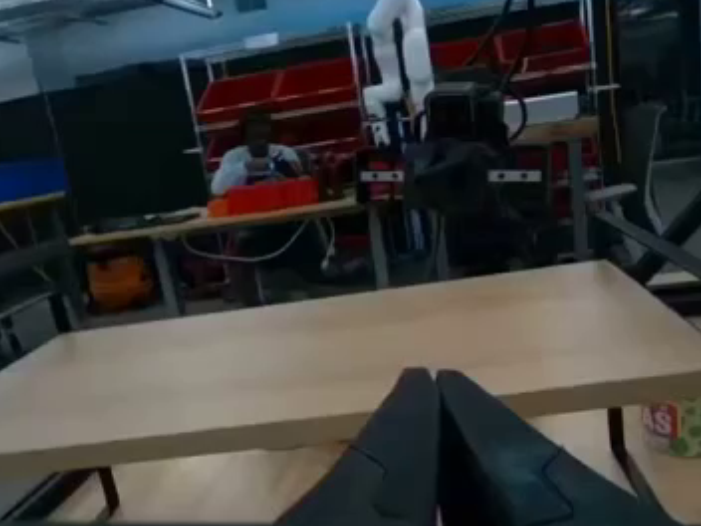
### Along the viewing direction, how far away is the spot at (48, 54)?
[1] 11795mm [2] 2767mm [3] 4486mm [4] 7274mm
3

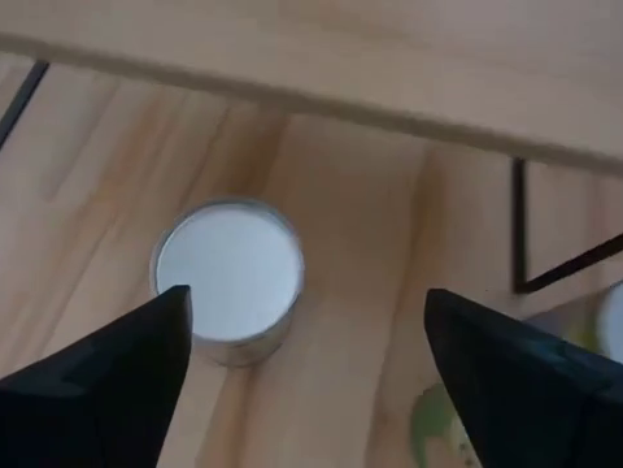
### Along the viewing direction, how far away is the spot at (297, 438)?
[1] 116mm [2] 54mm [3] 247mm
3

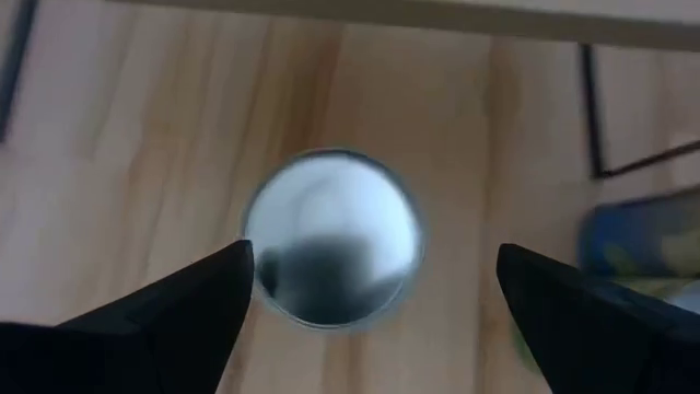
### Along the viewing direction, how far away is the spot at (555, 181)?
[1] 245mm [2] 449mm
1

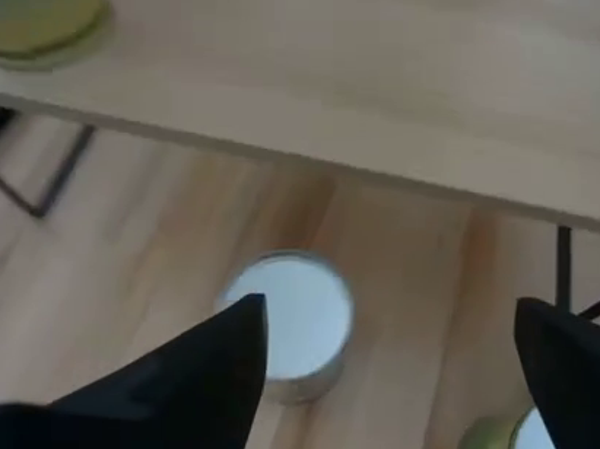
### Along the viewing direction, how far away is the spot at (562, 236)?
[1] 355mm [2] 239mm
1

